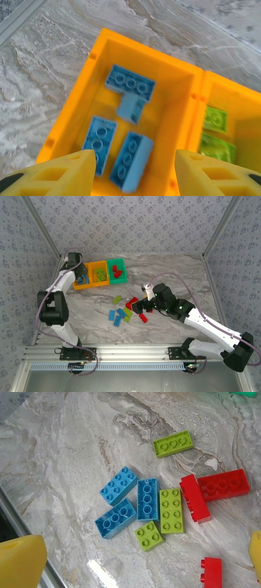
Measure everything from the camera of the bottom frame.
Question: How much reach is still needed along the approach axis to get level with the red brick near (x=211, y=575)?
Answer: 9.1 cm.

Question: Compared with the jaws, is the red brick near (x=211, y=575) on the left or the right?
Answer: Right.

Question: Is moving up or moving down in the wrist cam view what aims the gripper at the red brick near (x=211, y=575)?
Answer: Down.

